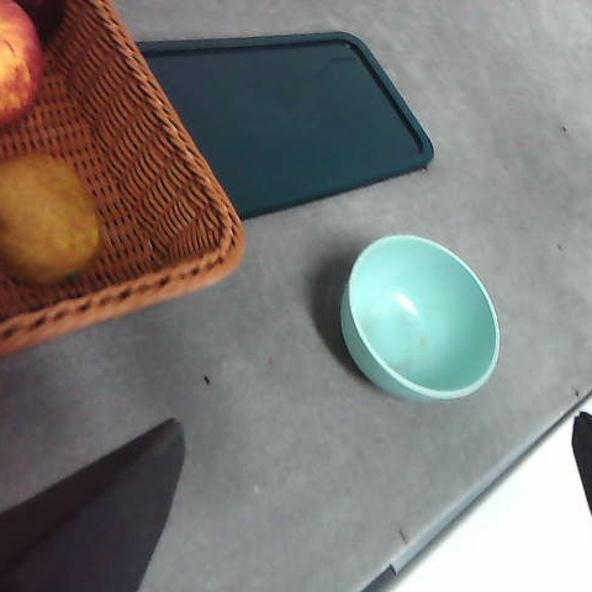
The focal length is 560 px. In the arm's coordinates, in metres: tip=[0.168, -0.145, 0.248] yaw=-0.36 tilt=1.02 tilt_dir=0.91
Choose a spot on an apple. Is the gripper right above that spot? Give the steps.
Apple: pixel (8, 42)
Going straight down, the gripper lands at: (197, 576)
Error right in the picture ~ -0.157 m
Error up in the picture ~ 0.237 m
Picture right, in the arm's axes = (cos(yaw), sin(yaw)) = (cos(-0.36), sin(-0.36)) = (0.936, -0.352)
Picture up, in the arm's axes = (-sin(yaw), cos(yaw)) = (0.352, 0.936)
Move = error right * picture right + error up * picture up = -0.157 * (0.936, -0.352) + 0.237 * (0.352, 0.936) = (-0.064, 0.277) m
Goal = tip + move = (0.168, -0.145) + (-0.064, 0.277) = (0.104, 0.132) m
Length of the move = sqrt((-0.064)**2 + 0.277**2) = 0.284 m
Lined up (within 0.02 m)? 0.284 >= 0.02, so no
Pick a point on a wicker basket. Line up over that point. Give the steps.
Wicker basket: pixel (104, 116)
Going straight down, the gripper lands at: (197, 576)
Error right in the picture ~ -0.112 m
Error up in the picture ~ 0.259 m
Picture right, in the arm's axes = (cos(yaw), sin(yaw)) = (cos(-0.36), sin(-0.36)) = (0.936, -0.352)
Picture up, in the arm's axes = (-sin(yaw), cos(yaw)) = (0.352, 0.936)
Move = error right * picture right + error up * picture up = -0.112 * (0.936, -0.352) + 0.259 * (0.352, 0.936) = (-0.014, 0.282) m
Goal = tip + move = (0.168, -0.145) + (-0.014, 0.282) = (0.154, 0.137) m
Length of the move = sqrt((-0.014)**2 + 0.282**2) = 0.282 m
Already lined up (within 0.02 m)? 0.282 >= 0.02, so no
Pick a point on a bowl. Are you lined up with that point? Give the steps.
Bowl: pixel (418, 320)
Going straight down, the gripper lands at: (197, 576)
Error right in the picture ~ 0.132 m
Error up in the picture ~ 0.182 m
Picture right, in the arm's axes = (cos(yaw), sin(yaw)) = (cos(-0.36), sin(-0.36)) = (0.936, -0.352)
Picture up, in the arm's axes = (-sin(yaw), cos(yaw)) = (0.352, 0.936)
Move = error right * picture right + error up * picture up = 0.132 * (0.936, -0.352) + 0.182 * (0.352, 0.936) = (0.188, 0.124) m
Goal = tip + move = (0.168, -0.145) + (0.188, 0.124) = (0.356, -0.021) m
Length of the move = sqrt(0.188**2 + 0.124**2) = 0.225 m
Lined up (within 0.02 m)? 0.225 >= 0.02, so no
